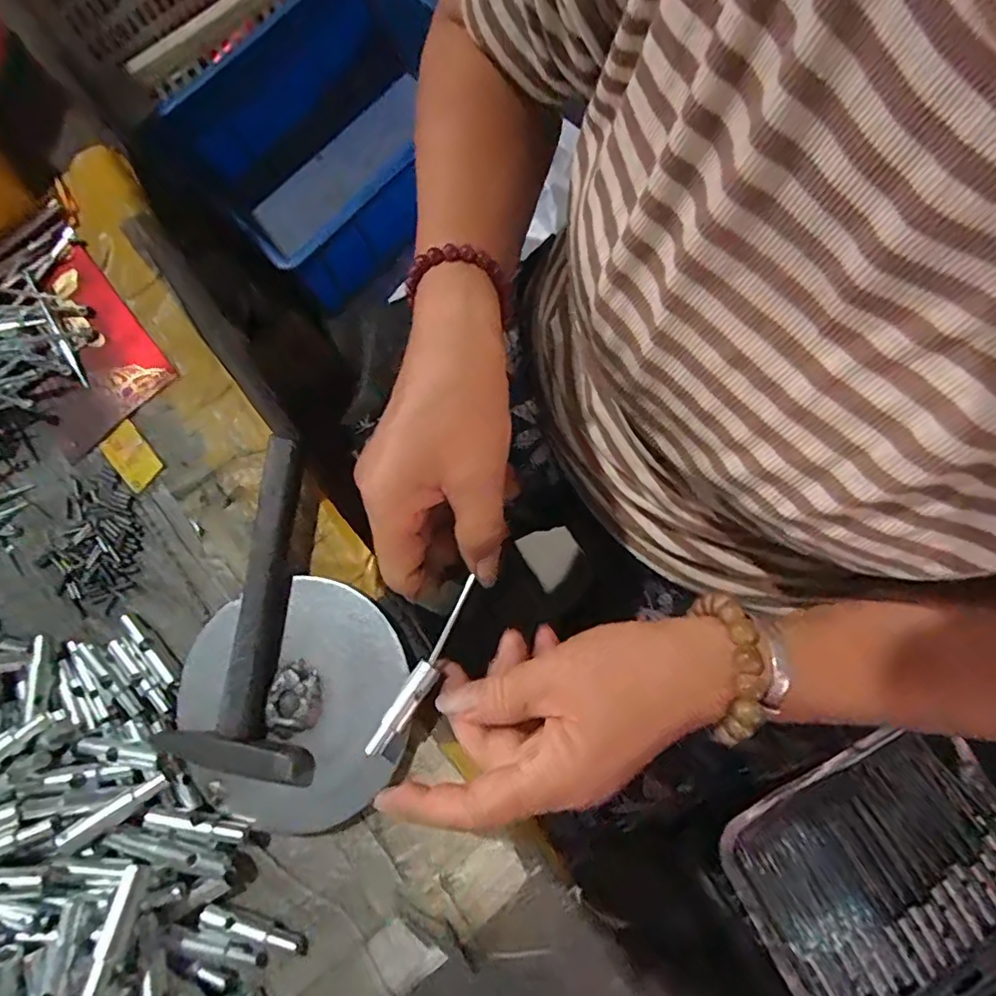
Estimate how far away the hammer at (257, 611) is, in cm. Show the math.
Opposite edges: (295, 441), (174, 757)
Real span across the view ≈ 18.1 cm
Span in pixels = √((295 - 174)² + (757 - 441)²) = 338 px
Focal length ≈ 580 px
Depth = focal length × real span / span in pixels = 580 × 18.1 / 338 = 31.1 cm
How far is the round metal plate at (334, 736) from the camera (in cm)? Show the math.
Opposite edges: (296, 575), (296, 836)
Real span across the view ≈ 13.5 cm
Span in pixels = 836 - 575 = 261 px
Depth = focal length × real span / span in pixels = 580 × 13.5 / 261 = 30.0 cm
